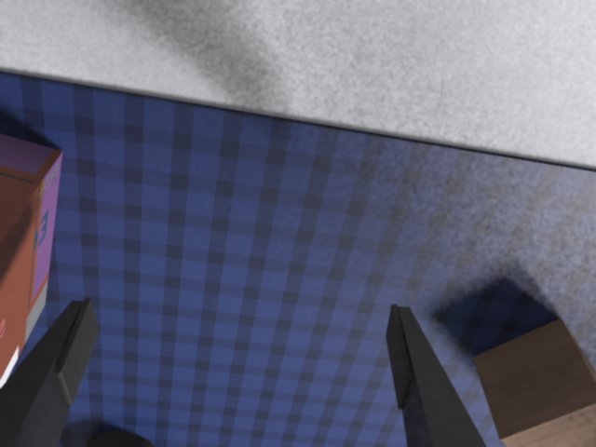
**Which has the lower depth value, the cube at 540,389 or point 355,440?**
The cube at 540,389.

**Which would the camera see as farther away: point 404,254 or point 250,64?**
Point 404,254.

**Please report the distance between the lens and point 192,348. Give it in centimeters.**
22.4 cm.

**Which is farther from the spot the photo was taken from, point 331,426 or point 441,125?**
Point 331,426.

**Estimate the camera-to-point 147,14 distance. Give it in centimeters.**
15.0 cm.

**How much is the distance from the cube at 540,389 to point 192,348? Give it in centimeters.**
13.1 cm.

